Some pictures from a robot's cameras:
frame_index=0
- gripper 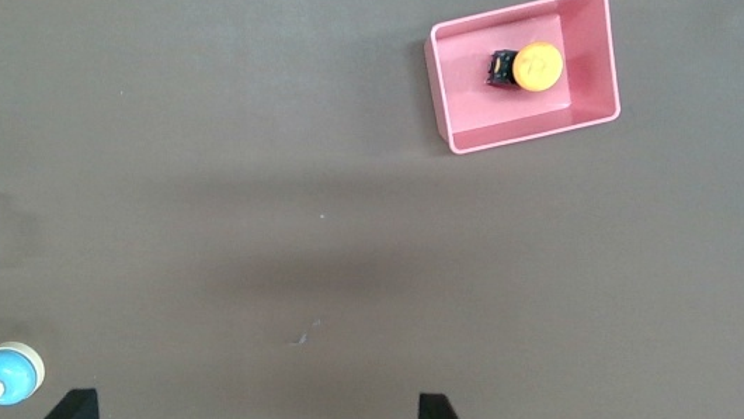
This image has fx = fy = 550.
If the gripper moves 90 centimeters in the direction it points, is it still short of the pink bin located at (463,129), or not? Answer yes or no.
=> No
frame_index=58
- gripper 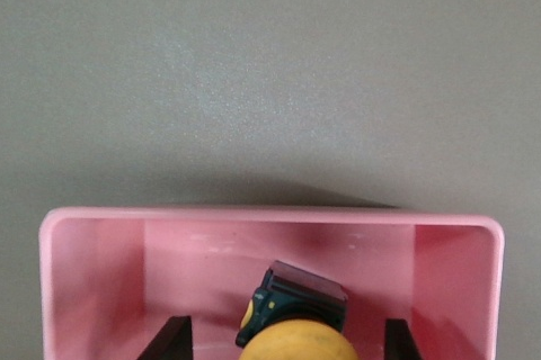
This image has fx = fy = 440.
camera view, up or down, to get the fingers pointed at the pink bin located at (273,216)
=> Up, in the image.
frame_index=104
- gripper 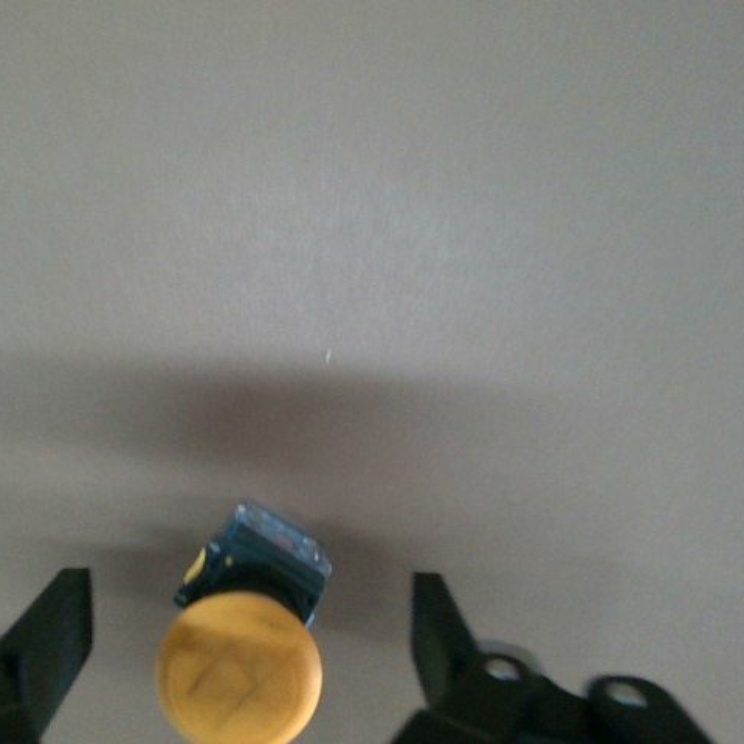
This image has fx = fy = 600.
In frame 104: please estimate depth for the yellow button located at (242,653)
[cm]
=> Estimated at 13.1 centimeters.
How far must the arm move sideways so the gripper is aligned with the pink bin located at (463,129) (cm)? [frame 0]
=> I'd say 17.3 centimeters right.
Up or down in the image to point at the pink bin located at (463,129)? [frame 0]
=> Up in the wrist-cam view.
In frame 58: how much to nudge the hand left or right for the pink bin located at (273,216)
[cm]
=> About 0.4 centimeters left, I think.
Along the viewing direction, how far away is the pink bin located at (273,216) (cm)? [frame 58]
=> 13.8 centimeters from the camera.
